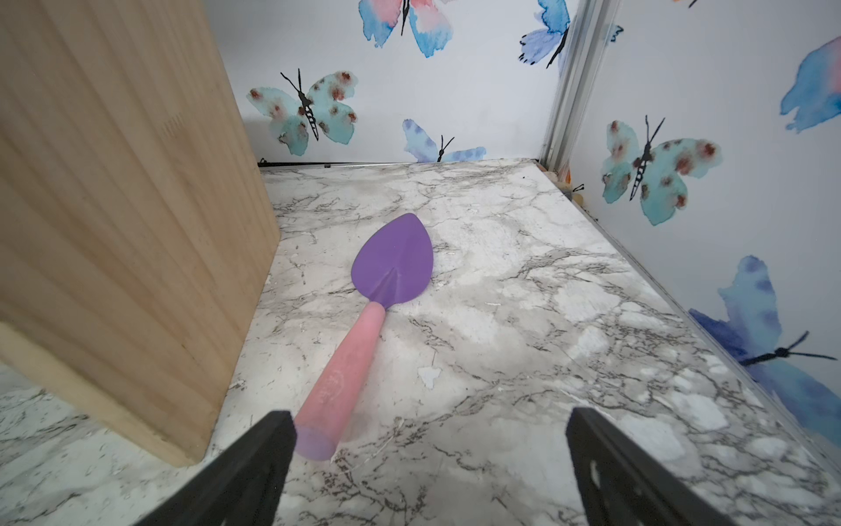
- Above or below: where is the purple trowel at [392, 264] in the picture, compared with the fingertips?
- Above.
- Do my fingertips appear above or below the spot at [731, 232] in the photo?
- Below.
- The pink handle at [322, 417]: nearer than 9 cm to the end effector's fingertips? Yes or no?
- Yes.
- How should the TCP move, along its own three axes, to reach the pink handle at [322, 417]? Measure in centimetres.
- 5.0 cm to the left, 4.1 cm down, 3.4 cm forward.
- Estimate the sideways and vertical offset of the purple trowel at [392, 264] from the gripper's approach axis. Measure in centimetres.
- 2.9 cm to the left, 3.4 cm down.
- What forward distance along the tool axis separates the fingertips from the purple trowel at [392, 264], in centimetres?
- 17.5 cm.
